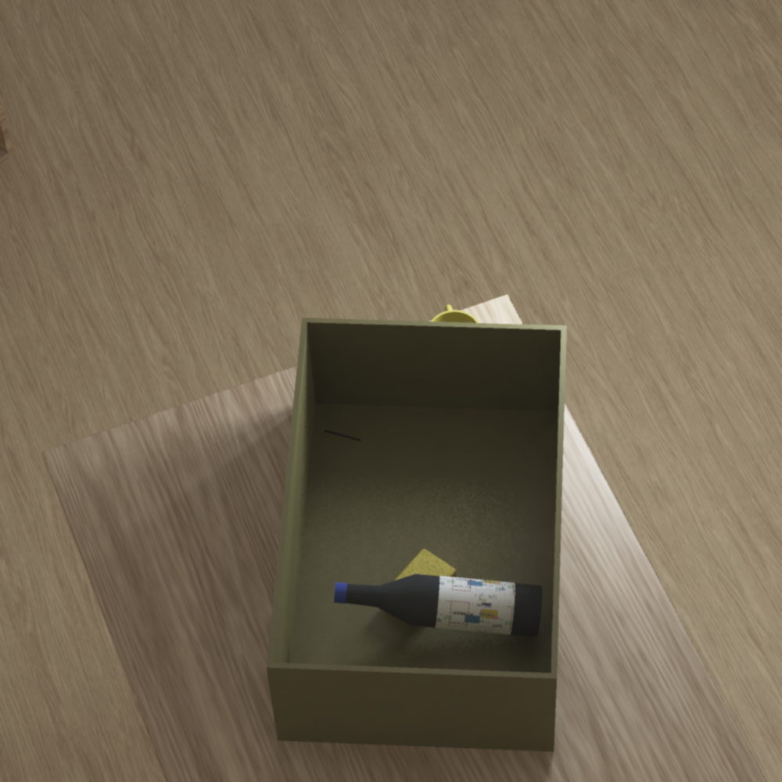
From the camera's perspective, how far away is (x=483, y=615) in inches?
144.55

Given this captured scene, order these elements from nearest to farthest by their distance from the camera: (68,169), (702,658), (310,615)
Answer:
(310,615) → (702,658) → (68,169)

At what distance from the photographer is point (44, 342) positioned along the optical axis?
17.252 feet

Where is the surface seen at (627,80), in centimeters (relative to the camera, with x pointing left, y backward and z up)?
(-52.5, -561.5, 68.8)

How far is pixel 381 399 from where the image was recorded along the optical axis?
3982 millimetres

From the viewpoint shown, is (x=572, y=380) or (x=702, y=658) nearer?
(x=702, y=658)

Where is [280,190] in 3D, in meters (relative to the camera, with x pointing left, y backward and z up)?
(0.239, -5.470, 0.433)

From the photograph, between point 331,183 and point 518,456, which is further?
point 331,183

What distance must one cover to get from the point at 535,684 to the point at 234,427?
756mm

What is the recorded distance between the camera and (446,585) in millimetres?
3681

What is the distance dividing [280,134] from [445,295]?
574 millimetres

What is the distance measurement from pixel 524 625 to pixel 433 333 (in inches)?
18.60

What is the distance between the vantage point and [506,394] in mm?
3950

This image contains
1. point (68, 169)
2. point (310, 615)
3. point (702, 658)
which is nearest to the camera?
point (310, 615)

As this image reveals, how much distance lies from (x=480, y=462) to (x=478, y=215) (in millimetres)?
1561

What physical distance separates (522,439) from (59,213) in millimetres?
1819

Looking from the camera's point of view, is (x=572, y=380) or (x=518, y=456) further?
(x=572, y=380)

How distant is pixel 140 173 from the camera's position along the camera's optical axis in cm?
551.1

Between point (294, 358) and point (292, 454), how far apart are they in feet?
5.03

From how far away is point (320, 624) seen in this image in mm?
3774

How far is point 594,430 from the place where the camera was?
5086 mm

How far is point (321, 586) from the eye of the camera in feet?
12.51

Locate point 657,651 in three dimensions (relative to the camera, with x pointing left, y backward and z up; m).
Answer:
(-0.393, -3.732, -0.384)
